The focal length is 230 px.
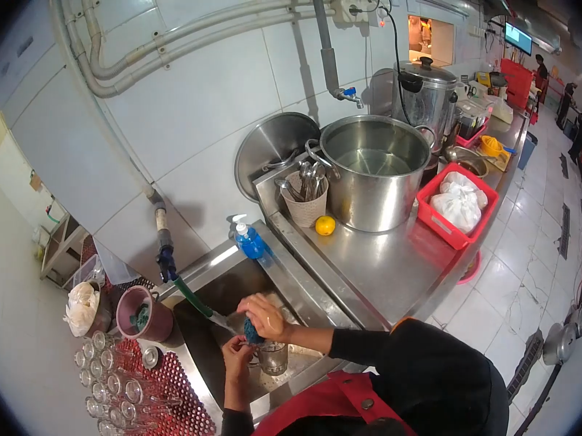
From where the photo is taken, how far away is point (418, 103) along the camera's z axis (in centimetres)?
55.4

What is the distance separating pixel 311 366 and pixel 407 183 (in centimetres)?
55.4

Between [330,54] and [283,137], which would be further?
[283,137]

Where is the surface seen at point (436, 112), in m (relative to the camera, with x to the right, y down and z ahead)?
(0.463, -0.342, 0.550)

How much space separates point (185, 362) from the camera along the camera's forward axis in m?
0.518

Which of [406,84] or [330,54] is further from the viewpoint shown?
[406,84]

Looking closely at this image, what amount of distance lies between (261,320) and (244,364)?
0.370 ft

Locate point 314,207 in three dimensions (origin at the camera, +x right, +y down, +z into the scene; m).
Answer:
(0.069, -0.029, 0.648)

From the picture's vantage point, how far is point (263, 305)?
0.432m

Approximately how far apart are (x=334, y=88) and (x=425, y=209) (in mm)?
441

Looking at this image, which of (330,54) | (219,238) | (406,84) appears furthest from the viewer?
(219,238)

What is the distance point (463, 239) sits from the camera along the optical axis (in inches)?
19.77

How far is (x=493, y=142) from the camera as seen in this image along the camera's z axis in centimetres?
72.9

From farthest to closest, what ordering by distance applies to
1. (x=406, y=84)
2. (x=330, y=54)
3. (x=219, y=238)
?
(x=219, y=238) > (x=406, y=84) > (x=330, y=54)

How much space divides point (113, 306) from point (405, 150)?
4.267 ft

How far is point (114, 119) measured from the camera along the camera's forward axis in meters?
0.342

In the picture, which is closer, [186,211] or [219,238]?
[186,211]

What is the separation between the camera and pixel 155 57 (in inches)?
12.35

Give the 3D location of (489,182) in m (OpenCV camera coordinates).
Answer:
(0.933, -0.171, 0.735)

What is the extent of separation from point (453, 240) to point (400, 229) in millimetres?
186

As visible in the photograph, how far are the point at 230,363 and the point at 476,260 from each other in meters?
1.404

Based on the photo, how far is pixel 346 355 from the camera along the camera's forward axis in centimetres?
36.8

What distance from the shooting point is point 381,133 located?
922 millimetres
